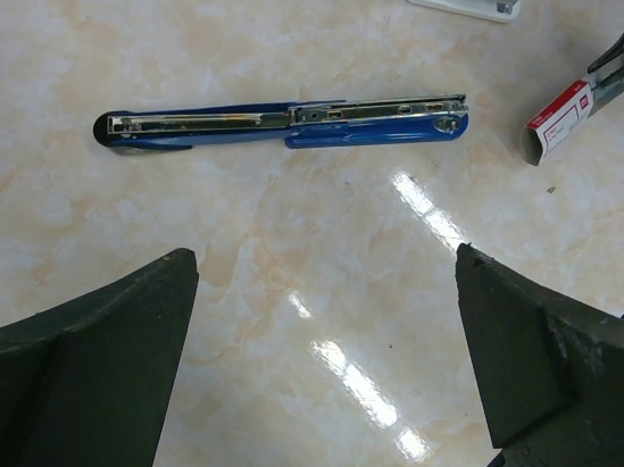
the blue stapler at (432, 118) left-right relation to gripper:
Right
